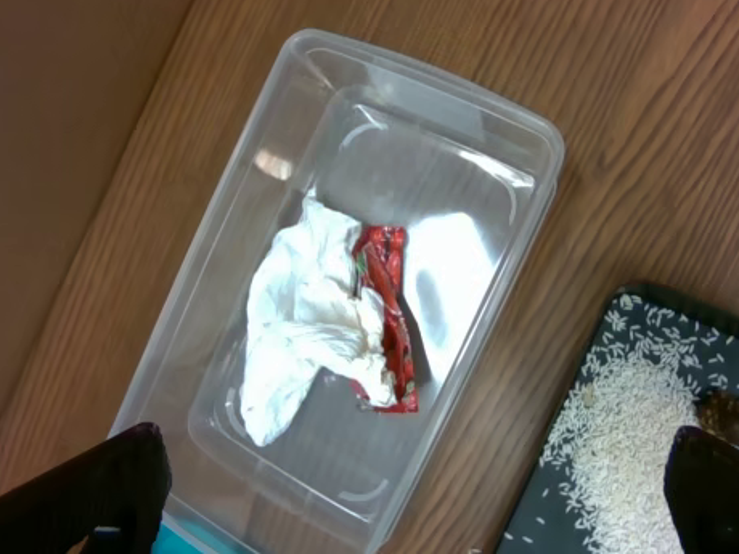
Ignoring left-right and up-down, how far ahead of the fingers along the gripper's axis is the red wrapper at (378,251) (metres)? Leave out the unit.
0.285
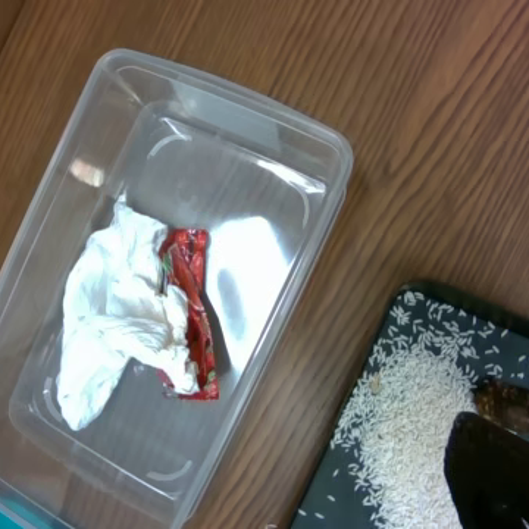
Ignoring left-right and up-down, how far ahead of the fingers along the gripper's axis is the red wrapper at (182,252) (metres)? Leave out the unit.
0.285
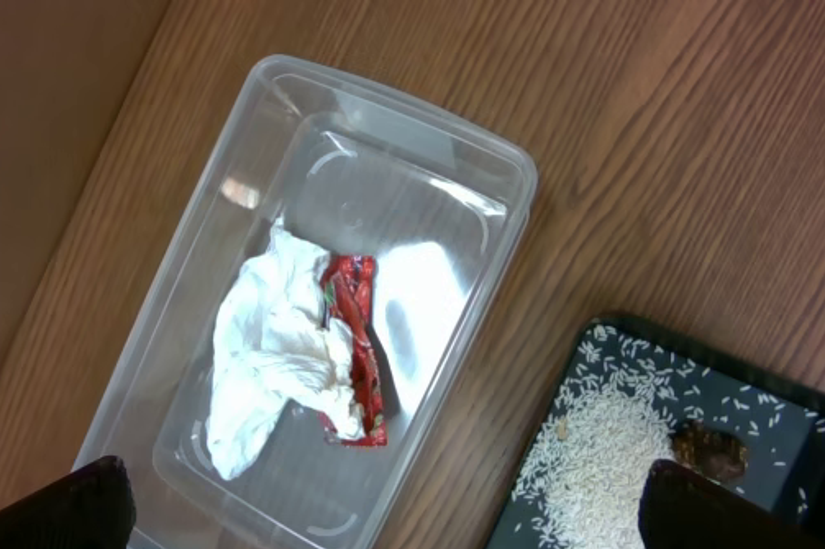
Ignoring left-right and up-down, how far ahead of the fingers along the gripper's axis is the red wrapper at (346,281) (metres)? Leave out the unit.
0.285
